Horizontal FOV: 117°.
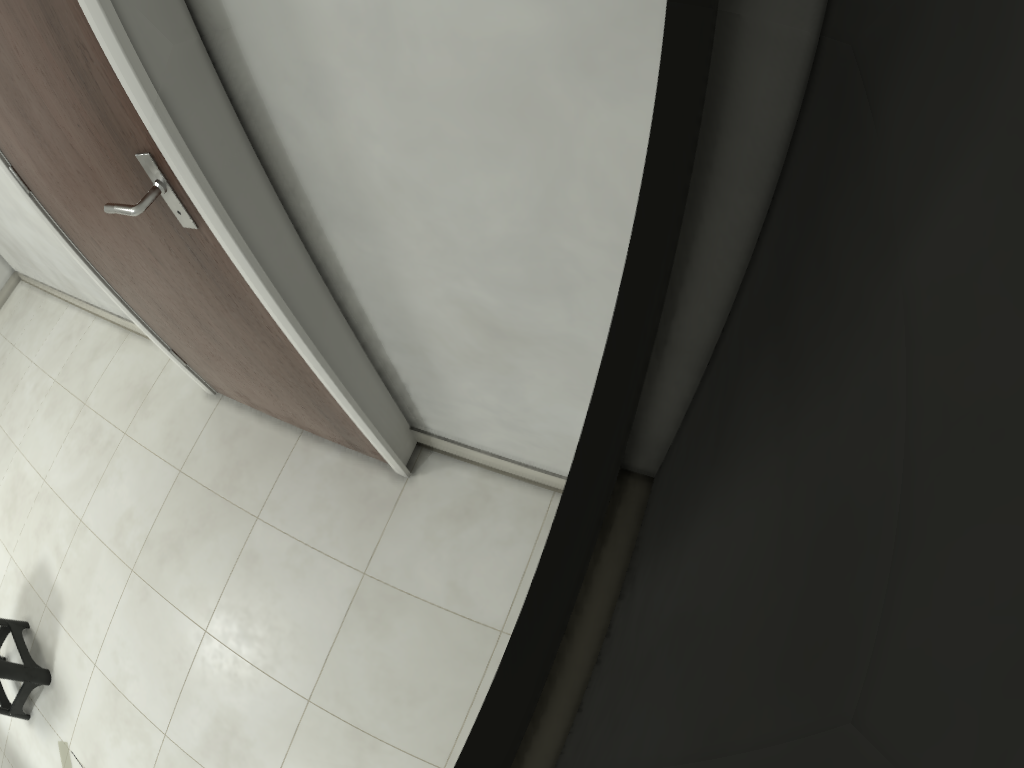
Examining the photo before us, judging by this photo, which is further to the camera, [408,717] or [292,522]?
[292,522]

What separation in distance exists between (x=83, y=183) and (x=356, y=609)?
119.2 cm

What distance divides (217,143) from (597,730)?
38.42 inches

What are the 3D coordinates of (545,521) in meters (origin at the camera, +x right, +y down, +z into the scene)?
(0.089, 0.365, 1.297)

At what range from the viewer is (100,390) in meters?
1.69

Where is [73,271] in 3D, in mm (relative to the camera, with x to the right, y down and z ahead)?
(-1887, -484, 1539)

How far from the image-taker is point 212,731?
1.03 metres

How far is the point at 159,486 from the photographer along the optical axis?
1441mm

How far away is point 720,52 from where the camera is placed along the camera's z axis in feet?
1.27

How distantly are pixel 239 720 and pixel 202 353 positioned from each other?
1.06 m

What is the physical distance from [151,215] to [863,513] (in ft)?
3.07

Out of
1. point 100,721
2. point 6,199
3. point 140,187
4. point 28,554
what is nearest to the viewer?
point 140,187

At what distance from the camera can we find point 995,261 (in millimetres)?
95

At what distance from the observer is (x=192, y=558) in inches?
51.38

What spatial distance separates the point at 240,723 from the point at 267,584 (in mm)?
438

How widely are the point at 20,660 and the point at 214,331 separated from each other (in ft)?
5.86

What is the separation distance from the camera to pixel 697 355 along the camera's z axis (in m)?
0.81

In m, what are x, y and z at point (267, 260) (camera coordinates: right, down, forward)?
(-0.378, -0.191, 0.698)

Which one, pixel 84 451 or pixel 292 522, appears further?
pixel 84 451

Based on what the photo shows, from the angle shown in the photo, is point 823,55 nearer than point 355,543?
Yes

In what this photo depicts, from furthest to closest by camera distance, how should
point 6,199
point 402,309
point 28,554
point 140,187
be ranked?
point 28,554 > point 6,199 > point 402,309 > point 140,187

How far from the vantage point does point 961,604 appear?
0.08 m

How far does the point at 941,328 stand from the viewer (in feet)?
0.41
